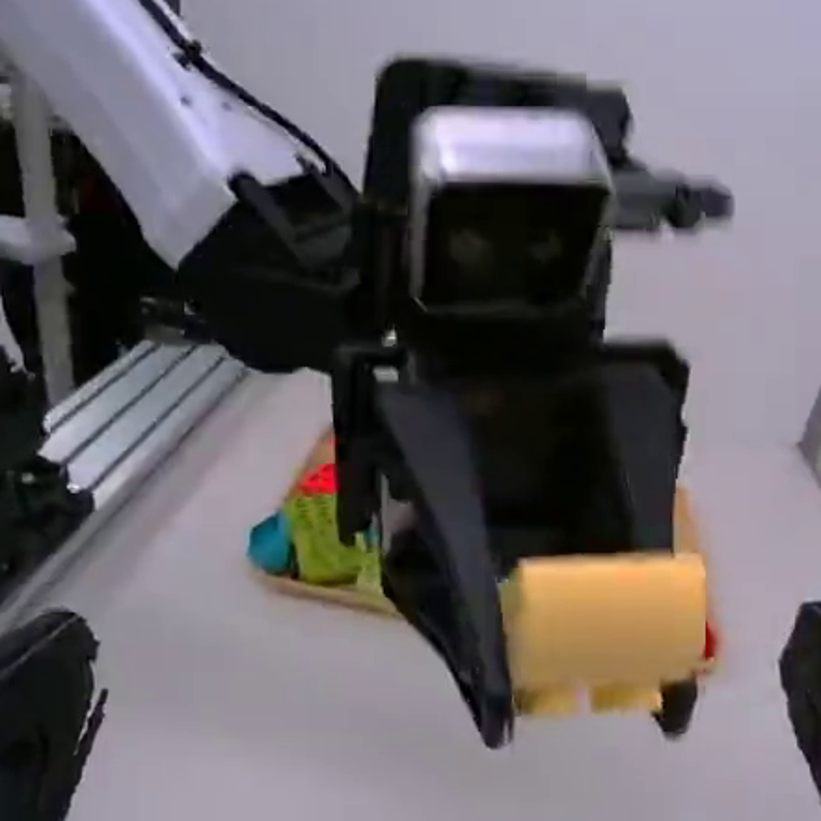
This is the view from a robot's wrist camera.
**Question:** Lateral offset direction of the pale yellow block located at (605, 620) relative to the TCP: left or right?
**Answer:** Right, as far as I can tell.

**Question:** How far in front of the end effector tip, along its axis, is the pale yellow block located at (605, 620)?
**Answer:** Still 2.1 cm.

